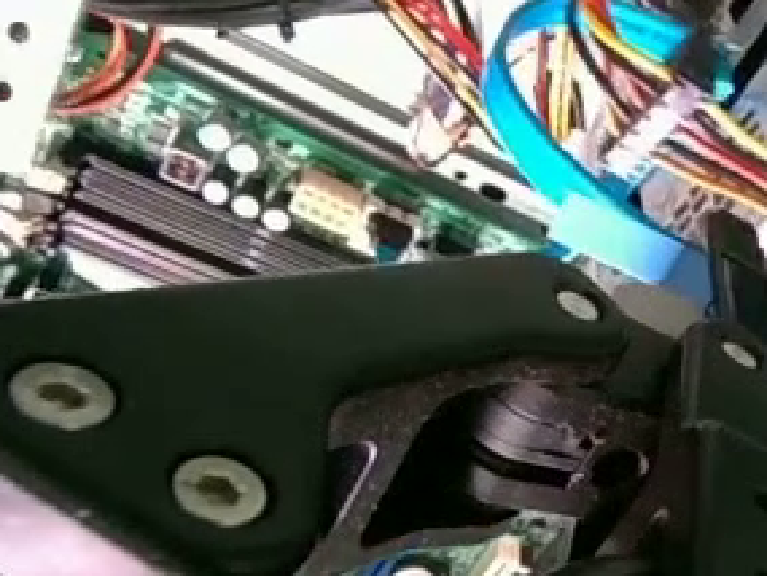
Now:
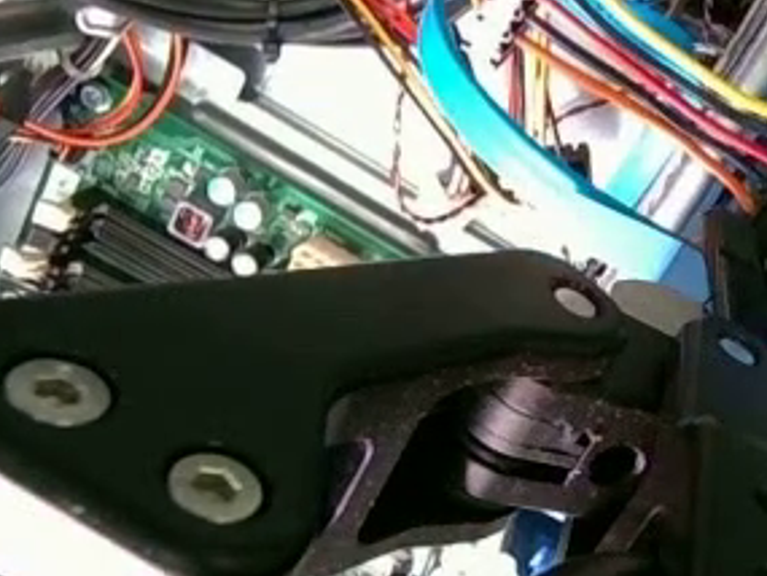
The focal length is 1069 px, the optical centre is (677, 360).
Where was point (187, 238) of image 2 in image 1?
[179, 182]
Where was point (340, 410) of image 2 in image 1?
on the gripper
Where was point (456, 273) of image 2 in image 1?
on the gripper
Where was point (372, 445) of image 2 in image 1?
on the gripper
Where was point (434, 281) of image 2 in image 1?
on the gripper
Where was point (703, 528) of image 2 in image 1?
on the gripper
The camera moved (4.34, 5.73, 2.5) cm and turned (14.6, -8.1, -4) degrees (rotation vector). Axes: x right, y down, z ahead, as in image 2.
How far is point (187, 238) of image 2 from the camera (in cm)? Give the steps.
Same point in image 1: (179, 182)
Lens distortion: small
Corrected for the turn = (179, 182) rotated by (-14.6, 8.1, 4) degrees = (361, 432)
Disparity in y = 432 − 238 = 194 px
Pixels from centre = 432 − 360 = 72 px
Depth = (focal length × move down − pixels from centre × move ahead) ÷ disparity = (1069 × 5.73 − 72 × 2.5) ÷ 194 = (6125.37 − 180) ÷ 194 = 5945.37 ÷ 194 = 30.6 cm
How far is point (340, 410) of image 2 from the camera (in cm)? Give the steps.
Same point in image 1: it moves with the camera, so can't triangulate
Estimated depth ≈ 8.4 cm
